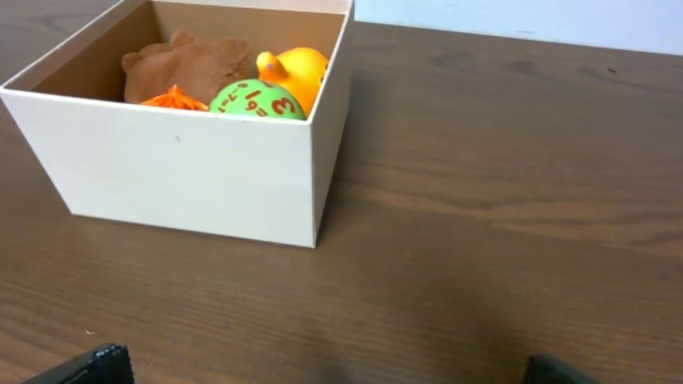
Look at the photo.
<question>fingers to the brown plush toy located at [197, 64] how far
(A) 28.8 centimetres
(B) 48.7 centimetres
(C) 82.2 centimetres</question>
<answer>A</answer>
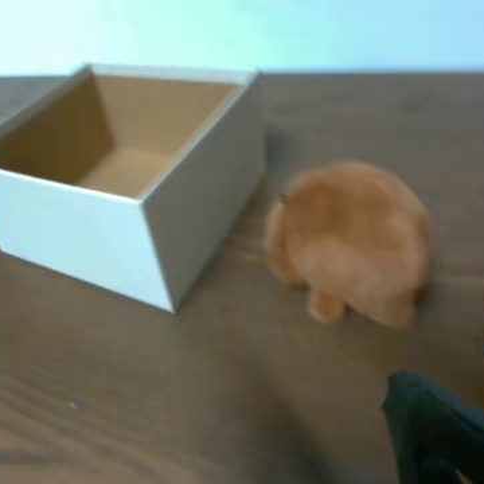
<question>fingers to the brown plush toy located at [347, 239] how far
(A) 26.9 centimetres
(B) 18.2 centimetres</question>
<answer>B</answer>
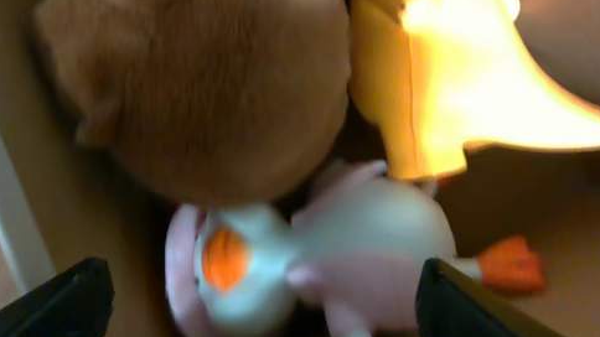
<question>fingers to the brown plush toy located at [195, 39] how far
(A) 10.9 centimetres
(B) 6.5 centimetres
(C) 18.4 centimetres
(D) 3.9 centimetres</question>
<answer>B</answer>
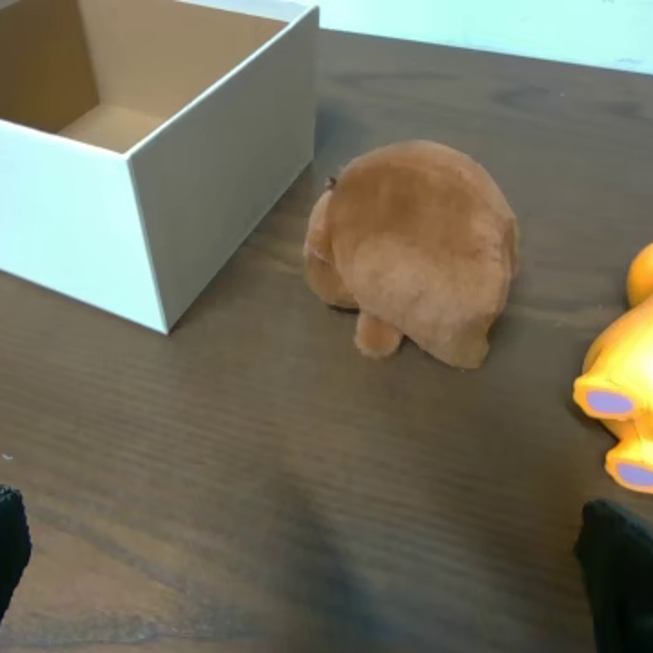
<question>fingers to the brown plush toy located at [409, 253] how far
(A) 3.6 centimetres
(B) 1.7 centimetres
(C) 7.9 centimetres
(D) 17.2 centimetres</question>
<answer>D</answer>
